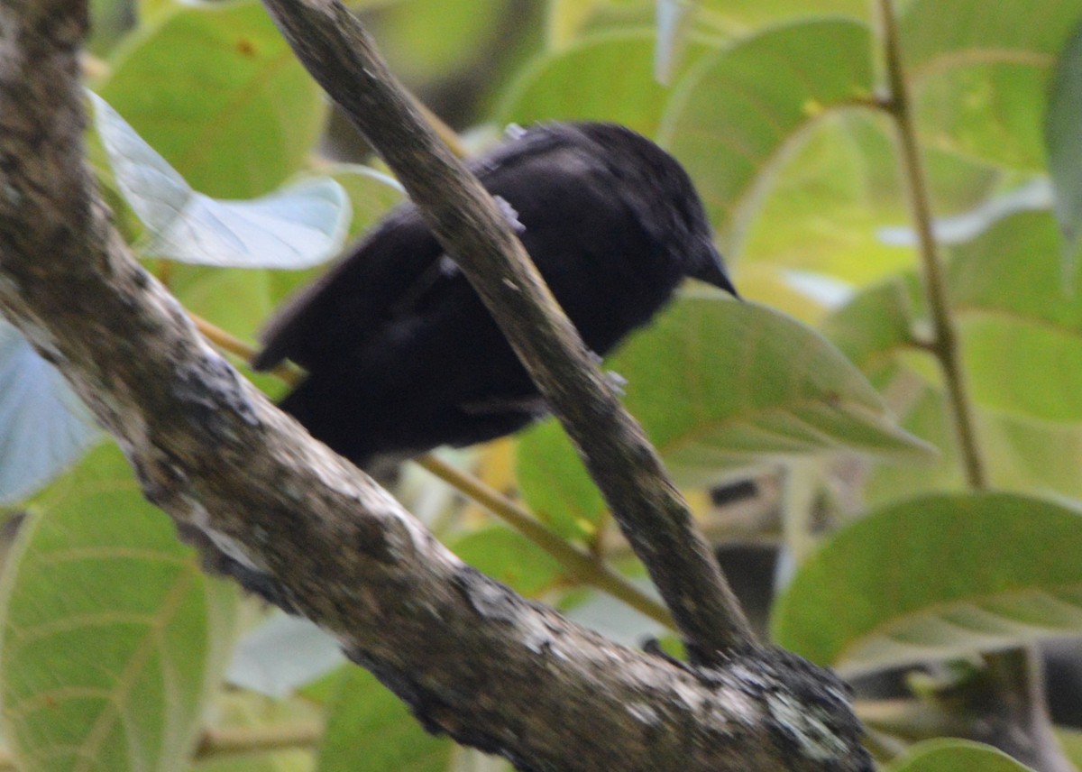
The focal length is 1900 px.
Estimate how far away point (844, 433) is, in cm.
46.3
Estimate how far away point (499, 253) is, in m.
0.362
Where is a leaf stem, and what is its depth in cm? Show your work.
Location: (550, 540)
Opposite edges: (420, 456), (675, 627)
Apparent size = √((675 − 420)² + (627 − 456)²) = 307 px
Real size ≈ 7.6 cm
Distance = focal length × real size ÷ apparent size = 1900 × 7.6 ÷ 307 = 47.0 cm
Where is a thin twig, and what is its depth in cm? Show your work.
Location: (258, 739)
Opposite edges: (196, 749), (323, 732)
Apparent size = √((323 − 196)² + (749 − 732)²) = 128 px
Real size ≈ 3.3 cm
Distance = focal length × real size ÷ apparent size = 1900 × 3.3 ÷ 128 = 49.0 cm
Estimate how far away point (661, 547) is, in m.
0.374
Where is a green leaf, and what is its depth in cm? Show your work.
Location: (719, 406)
Opposite edges: (518, 454), (856, 371)
Apparent size = √((856 − 518)² + (454 − 371)²) = 348 px
Real size ≈ 8.5 cm
Distance = focal length × real size ÷ apparent size = 1900 × 8.5 ÷ 348 = 46.4 cm
